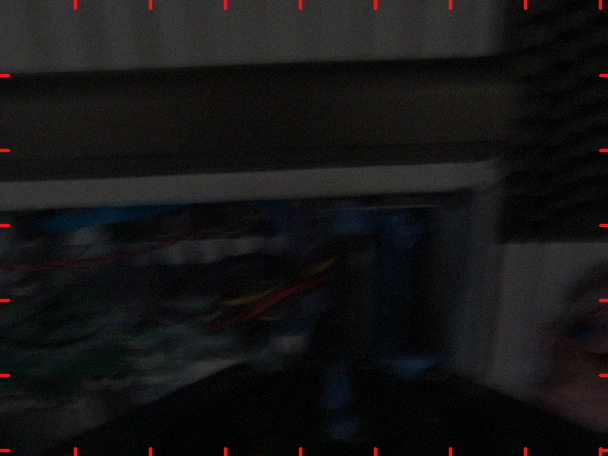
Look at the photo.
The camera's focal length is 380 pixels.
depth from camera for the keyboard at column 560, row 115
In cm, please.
Approx. 27.0 centimeters
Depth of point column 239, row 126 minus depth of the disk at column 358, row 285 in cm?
Approx. -4.0 centimeters
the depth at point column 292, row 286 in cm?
Approx. 15.7 centimeters
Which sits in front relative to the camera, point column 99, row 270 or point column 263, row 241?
Point column 263, row 241
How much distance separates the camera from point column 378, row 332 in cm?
Approx. 20.4 centimeters
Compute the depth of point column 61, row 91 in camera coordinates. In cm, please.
Approx. 13.2 centimeters
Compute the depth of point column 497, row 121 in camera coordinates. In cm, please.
Approx. 13.5 centimeters
